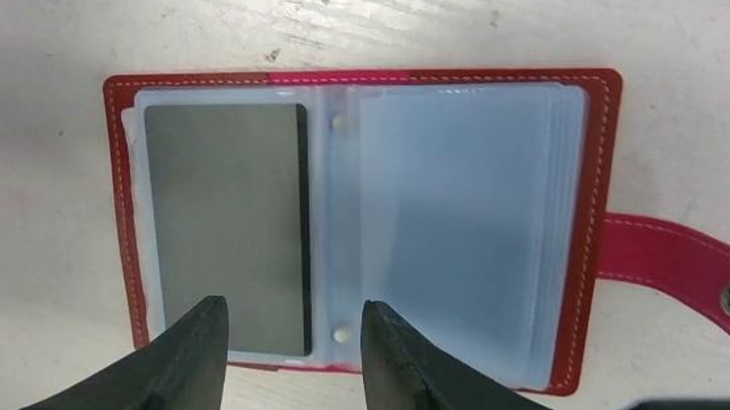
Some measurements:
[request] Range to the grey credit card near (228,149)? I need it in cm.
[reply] Estimated at 18.6 cm.
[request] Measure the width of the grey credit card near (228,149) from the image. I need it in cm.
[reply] Probably around 5.3 cm.
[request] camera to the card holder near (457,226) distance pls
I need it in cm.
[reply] The depth is 17.9 cm.
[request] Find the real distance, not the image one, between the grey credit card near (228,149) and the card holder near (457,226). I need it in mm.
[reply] Roughly 77 mm.
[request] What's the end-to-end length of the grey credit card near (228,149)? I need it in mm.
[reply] It comes to about 83 mm.
